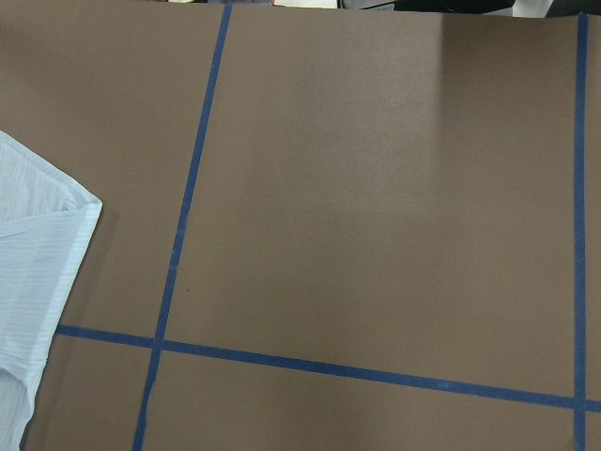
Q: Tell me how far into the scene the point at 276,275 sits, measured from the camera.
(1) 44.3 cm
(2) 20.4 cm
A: 1
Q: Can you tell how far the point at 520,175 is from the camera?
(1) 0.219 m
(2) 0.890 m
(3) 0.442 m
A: 3
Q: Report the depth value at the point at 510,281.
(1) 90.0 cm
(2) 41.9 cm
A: 2
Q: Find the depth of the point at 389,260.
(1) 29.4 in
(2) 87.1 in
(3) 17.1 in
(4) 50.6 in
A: 3
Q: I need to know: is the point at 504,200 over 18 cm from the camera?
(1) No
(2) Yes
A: 2
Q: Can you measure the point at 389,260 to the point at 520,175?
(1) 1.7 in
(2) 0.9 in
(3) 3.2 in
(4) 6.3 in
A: 4
